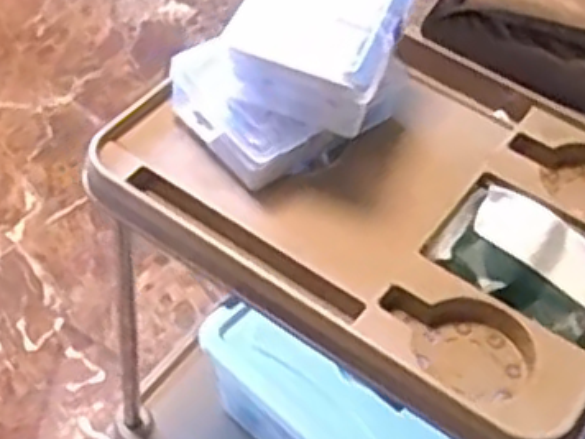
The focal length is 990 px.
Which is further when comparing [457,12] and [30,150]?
[30,150]

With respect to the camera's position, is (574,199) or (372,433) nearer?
(574,199)

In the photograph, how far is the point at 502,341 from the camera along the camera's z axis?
71.7cm

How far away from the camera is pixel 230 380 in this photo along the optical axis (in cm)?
100.0

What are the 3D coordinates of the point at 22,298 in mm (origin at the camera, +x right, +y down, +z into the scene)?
(-341, 100, 1238)

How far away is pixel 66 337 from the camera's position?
1.20 meters

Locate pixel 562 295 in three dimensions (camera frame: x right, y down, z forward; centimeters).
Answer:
(19.8, 5.5, 74.6)

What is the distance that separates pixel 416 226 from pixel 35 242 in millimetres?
683

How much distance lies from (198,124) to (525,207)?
0.25 meters

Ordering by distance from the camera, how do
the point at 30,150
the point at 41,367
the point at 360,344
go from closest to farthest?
the point at 360,344, the point at 41,367, the point at 30,150

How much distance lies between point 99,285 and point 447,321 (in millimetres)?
633

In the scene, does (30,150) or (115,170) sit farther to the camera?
(30,150)

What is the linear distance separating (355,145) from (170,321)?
50.2cm

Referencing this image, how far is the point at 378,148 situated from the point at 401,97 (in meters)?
0.06

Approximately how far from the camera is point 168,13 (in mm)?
1562

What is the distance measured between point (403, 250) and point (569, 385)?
0.15 metres

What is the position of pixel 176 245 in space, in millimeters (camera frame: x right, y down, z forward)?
(-86, 19, 734)

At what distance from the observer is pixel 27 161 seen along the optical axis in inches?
53.46

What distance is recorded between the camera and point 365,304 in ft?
2.33

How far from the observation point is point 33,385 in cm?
115.9

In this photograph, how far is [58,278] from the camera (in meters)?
1.25

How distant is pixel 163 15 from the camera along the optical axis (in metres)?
1.56

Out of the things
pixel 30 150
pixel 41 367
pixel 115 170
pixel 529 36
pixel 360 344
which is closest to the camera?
pixel 360 344
